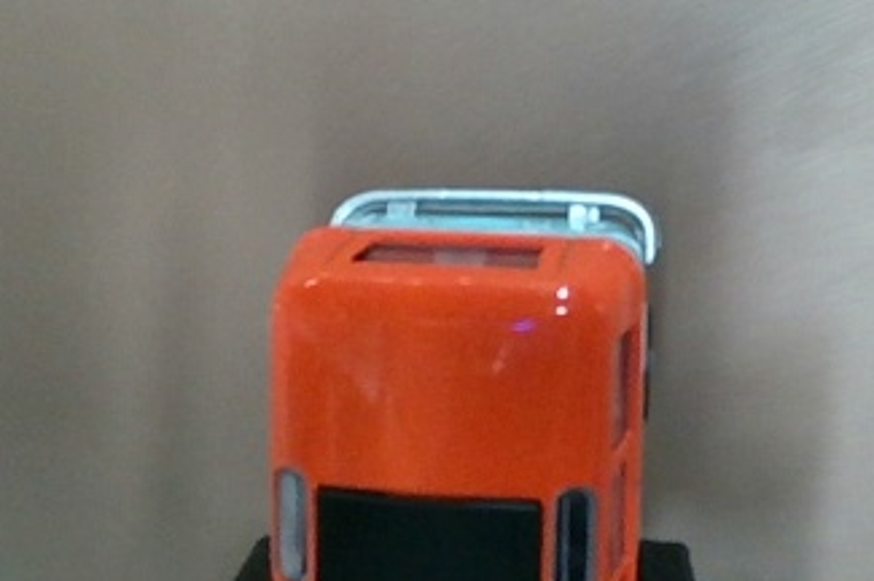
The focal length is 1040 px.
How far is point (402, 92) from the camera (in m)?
0.180
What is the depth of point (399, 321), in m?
0.115
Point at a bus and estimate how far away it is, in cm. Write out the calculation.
Pixel: (461, 332)
Opposite edges: (275, 527), (638, 527)
Apparent span = 638 − 275 = 363 px
Physical span ≈ 4.4 cm
Depth = focal length × physical span ÷ apparent span = 1040 × 4.4 ÷ 363 = 12.6 cm
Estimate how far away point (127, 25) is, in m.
0.181
